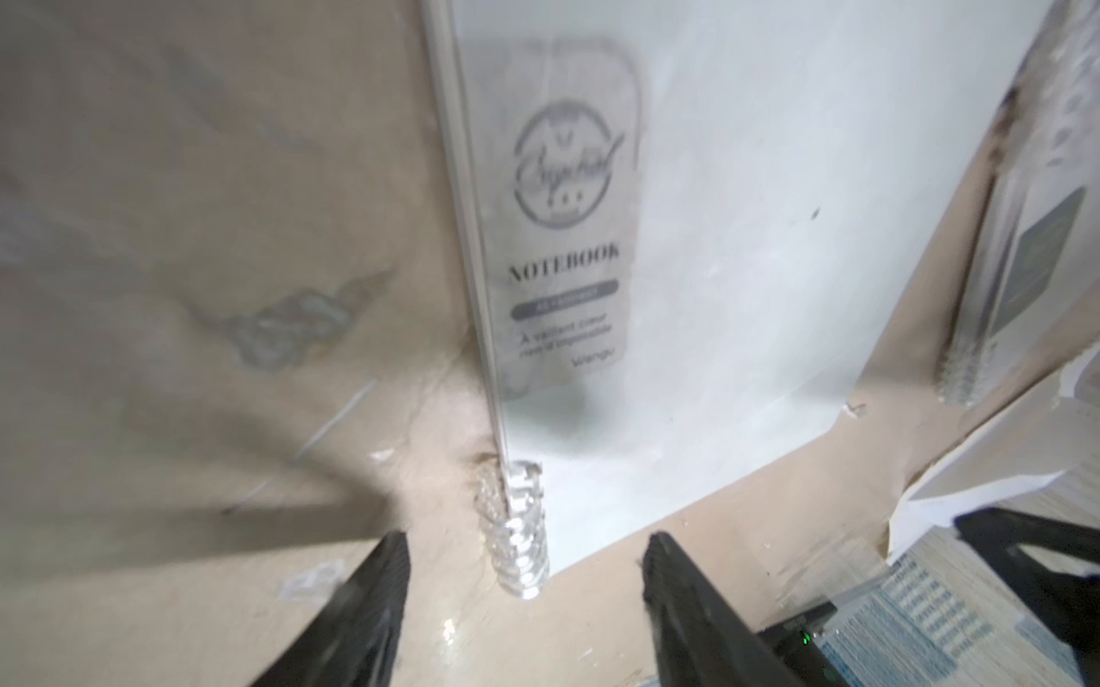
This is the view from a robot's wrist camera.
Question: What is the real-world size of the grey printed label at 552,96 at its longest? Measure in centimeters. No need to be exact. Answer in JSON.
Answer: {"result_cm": 6}

